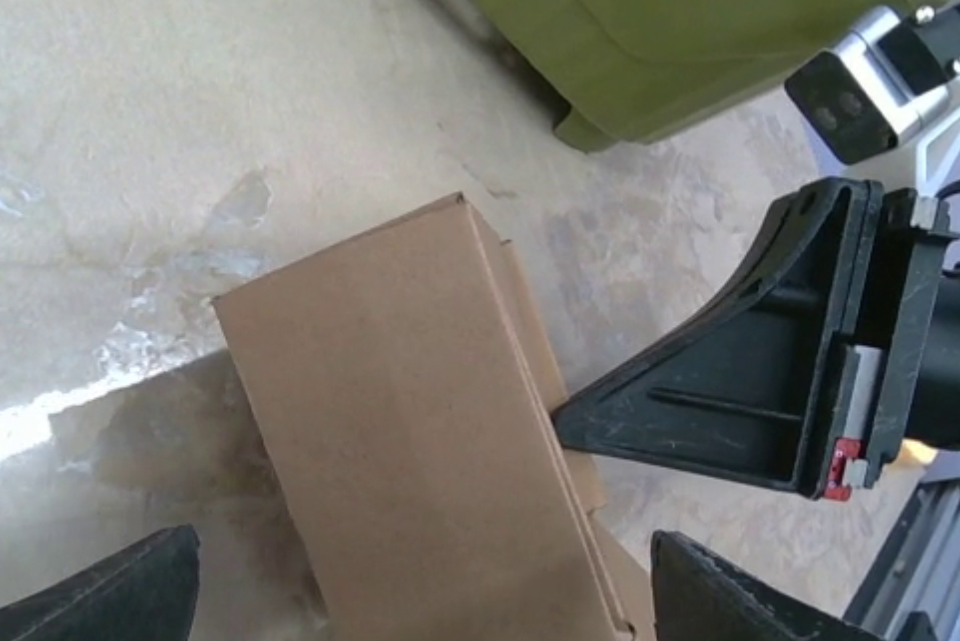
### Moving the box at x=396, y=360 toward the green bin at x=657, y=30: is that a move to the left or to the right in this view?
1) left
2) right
2)

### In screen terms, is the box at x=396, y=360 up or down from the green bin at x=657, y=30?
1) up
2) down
2)

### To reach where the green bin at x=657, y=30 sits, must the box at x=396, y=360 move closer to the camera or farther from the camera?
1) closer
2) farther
2)

